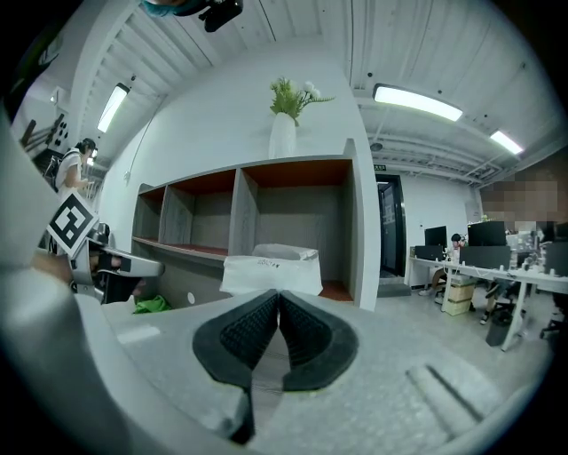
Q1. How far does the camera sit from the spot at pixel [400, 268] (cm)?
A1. Around 242.3 cm.

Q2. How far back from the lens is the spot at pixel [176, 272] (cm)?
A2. Around 48.4 cm.

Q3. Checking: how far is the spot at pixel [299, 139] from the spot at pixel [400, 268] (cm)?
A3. Around 358.6 cm.

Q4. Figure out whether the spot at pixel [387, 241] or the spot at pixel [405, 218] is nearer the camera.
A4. The spot at pixel [405, 218].

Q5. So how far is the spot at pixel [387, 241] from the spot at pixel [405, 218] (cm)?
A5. Around 83.5 cm.

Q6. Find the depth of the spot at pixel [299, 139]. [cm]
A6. Around 40.6 cm.

